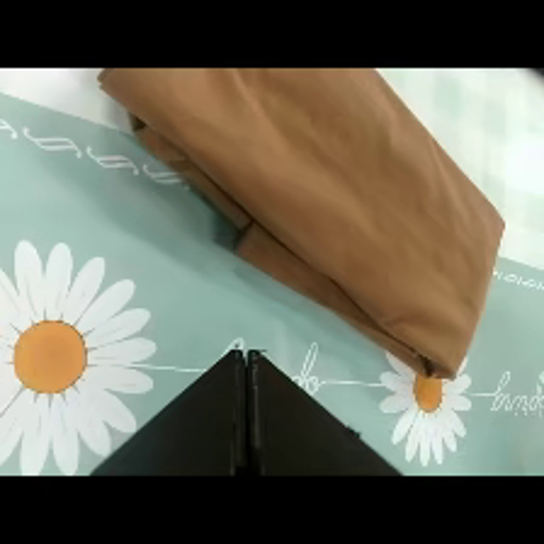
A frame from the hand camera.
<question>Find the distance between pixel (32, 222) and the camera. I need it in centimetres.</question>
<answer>Around 30.7 centimetres.</answer>
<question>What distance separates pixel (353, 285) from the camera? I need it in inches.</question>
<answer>Around 15.3 inches.</answer>
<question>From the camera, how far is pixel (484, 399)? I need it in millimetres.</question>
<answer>Around 532 millimetres.</answer>
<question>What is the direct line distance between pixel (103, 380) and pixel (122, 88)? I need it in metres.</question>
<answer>Around 0.159 metres.</answer>
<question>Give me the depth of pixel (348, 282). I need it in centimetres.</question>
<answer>Around 38.8 centimetres.</answer>
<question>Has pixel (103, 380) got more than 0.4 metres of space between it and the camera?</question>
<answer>Nope.</answer>
